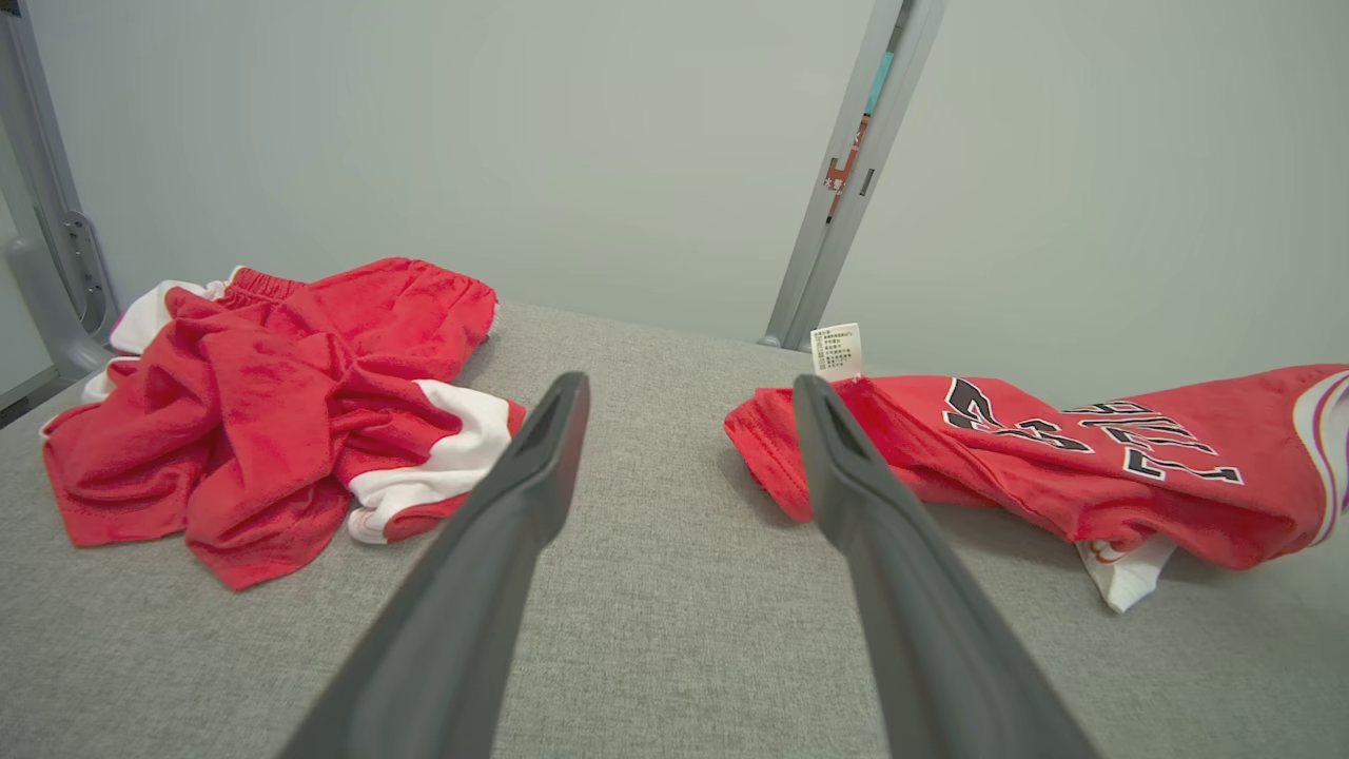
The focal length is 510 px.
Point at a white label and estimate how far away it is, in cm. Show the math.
Location: (836, 341)
Endpoints: (834, 326), (839, 380)
Span in pixels = √((839 − 834)² + (380 − 326)²) = 54 px
Physical span ≈ 2.9 cm
Distance from the camera = focal length × physical span ÷ span in pixels = 510 × 2.9 ÷ 54 = 27.4 cm
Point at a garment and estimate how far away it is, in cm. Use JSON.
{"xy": [278, 407], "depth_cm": 21.1}
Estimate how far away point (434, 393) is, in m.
0.227
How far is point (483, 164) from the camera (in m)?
0.645
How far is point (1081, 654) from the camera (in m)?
0.231
